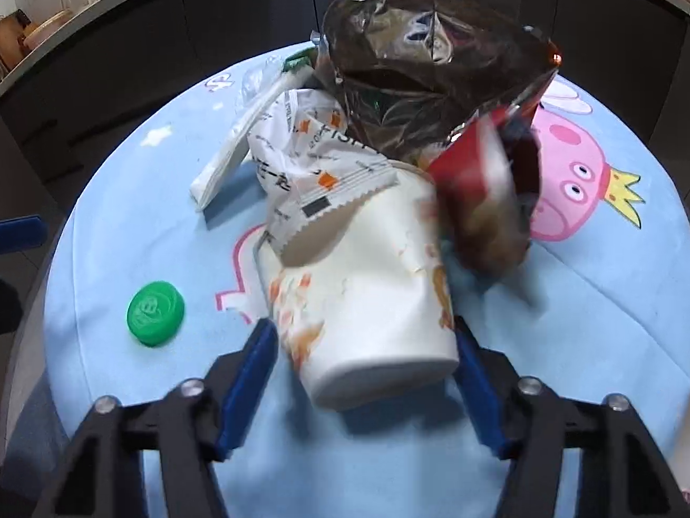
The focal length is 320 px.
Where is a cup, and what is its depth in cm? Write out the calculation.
Location: (357, 290)
Opposite edges: (340, 208), (393, 394)
Apparent size = sqrt((393 - 340)^2 + (394 - 208)^2) = 193 px
True size: about 6.7 cm
Distance from the camera = focal length * true size / apparent size = 320 * 6.7 / 193 = 11.1 cm
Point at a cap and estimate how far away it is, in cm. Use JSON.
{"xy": [155, 312], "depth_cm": 14.2}
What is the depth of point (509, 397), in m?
0.071
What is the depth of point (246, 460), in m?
0.104
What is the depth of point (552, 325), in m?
0.130
